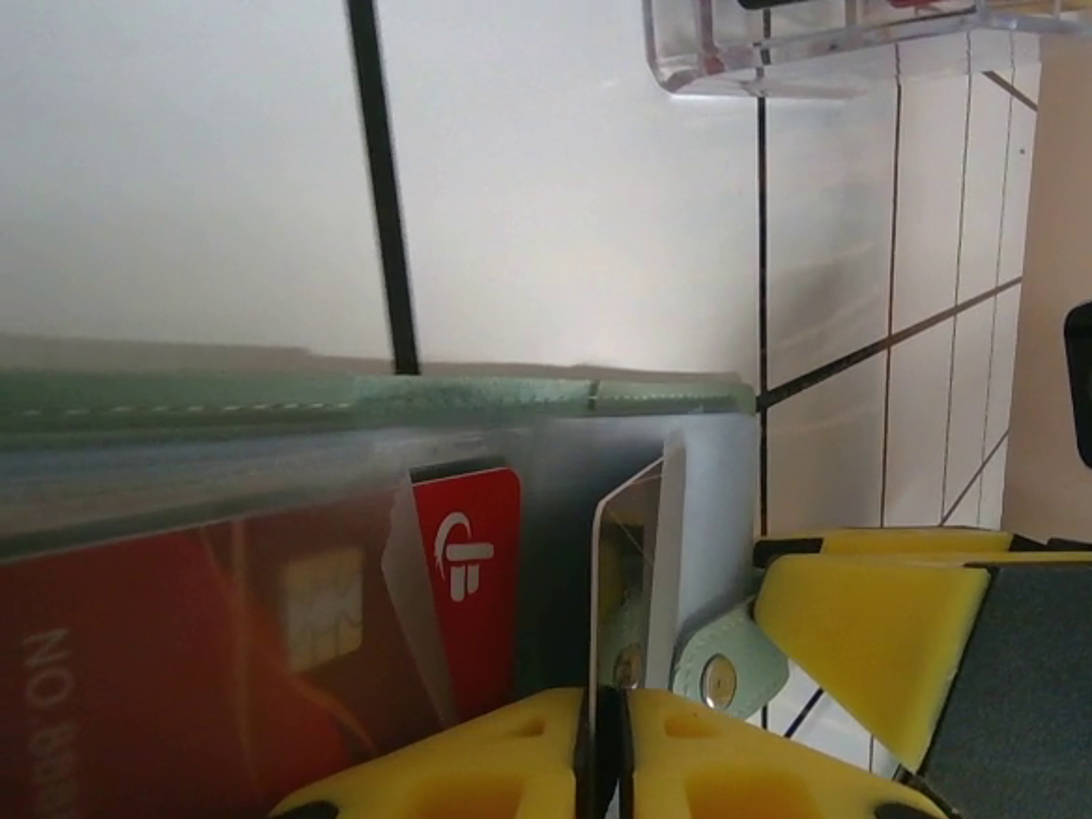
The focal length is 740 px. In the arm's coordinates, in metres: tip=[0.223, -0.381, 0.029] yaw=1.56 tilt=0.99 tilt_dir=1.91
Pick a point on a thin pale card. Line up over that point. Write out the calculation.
Thin pale card: pixel (631, 561)
Spot straight below the gripper: (605, 722)
Error right in the picture: about 0.016 m
Error up in the picture: about 0.015 m
Picture right, in the arm's axes = (cos(yaw), sin(yaw)) = (cos(1.56), sin(1.56)) = (0.011, 1.000)
Picture up, in the arm's axes = (-sin(yaw), cos(yaw)) = (-1.000, 0.011)
Move = error right * picture right + error up * picture up = 0.016 * (0.011, 1.000) + 0.015 * (-1.000, 0.011) = (-0.015, 0.016) m
New position = tip + move = (0.223, -0.381) + (-0.015, 0.016) = (0.208, -0.365) m
Length of the move = sqrt((-0.015)^2 + 0.016^2) = 0.022 m
Lined up before the move (within 0.02 m)? 0.022 >= 0.02, so no
